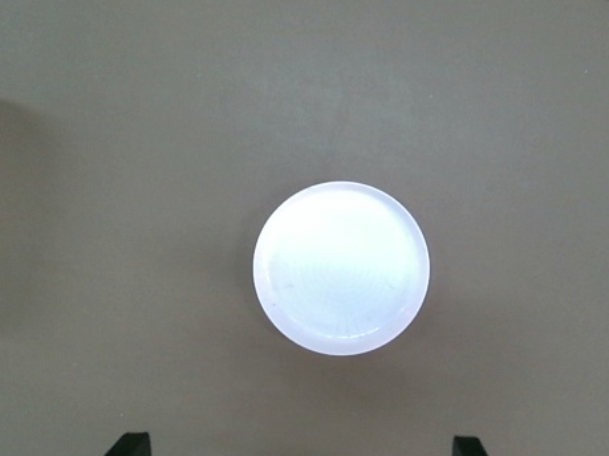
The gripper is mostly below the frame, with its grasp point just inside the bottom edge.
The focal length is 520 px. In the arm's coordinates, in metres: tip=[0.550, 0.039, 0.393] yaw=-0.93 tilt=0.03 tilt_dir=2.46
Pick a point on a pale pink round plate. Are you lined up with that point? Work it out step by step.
Pale pink round plate: pixel (340, 267)
Where the gripper would land: (337, 273)
Error right in the picture ≈ 0.003 m
Error up in the picture ≈ 0.007 m
Picture right, in the arm's axes = (cos(yaw), sin(yaw)) = (cos(-0.93), sin(-0.93)) = (0.598, -0.802)
Picture up, in the arm's axes = (-sin(yaw), cos(yaw)) = (0.802, 0.598)
Move = error right × picture right + error up × picture up = 0.003 × (0.598, -0.802) + 0.007 × (0.802, 0.598) = (0.007, 0.002) m
New position = tip + move = (0.550, 0.039) + (0.007, 0.002) = (0.557, 0.041) m
Length of the move = √(0.007² + 0.002²) = 0.007 m
Lined up (within 0.02 m)? 0.007 < 0.02, so yes
